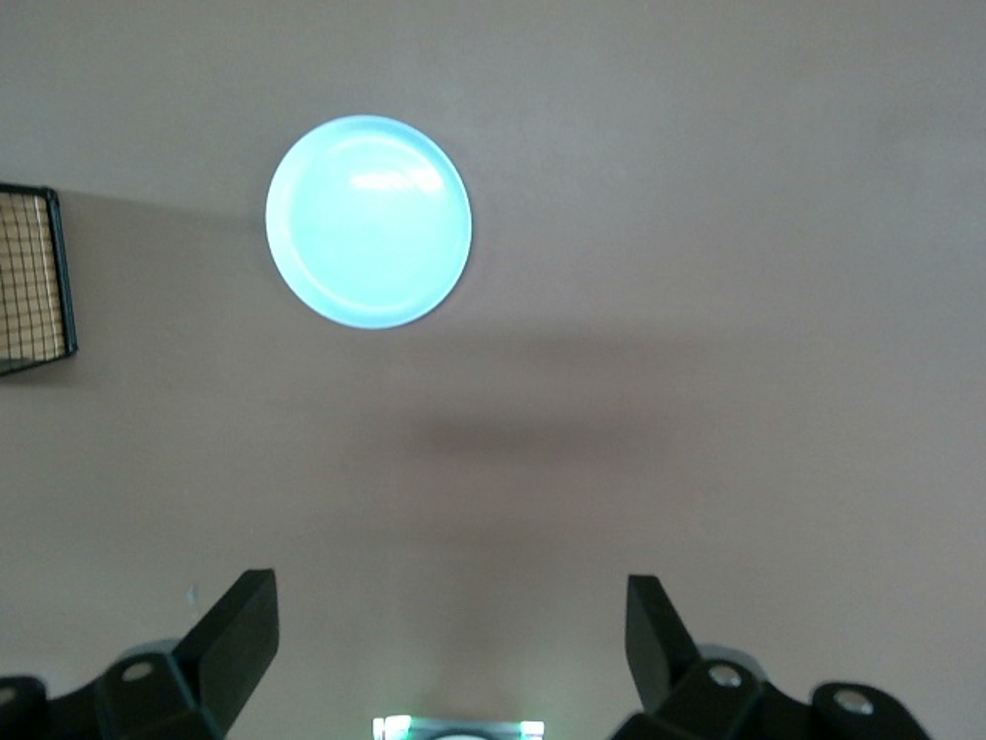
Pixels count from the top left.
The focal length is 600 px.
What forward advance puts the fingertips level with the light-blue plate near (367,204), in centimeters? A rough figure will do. Around 40 cm forward.
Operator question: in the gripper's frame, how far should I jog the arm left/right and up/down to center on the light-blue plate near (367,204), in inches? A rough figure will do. Go 4 in left and 7 in up.
